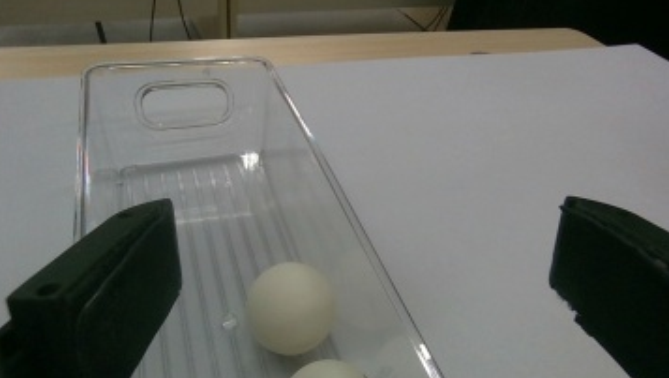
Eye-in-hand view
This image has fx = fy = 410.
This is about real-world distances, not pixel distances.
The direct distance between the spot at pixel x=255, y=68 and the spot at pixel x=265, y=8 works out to one hundred thirty-four centimetres.
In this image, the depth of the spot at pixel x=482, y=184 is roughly thirty-one centimetres.
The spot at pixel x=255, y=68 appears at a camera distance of twenty-four centimetres.
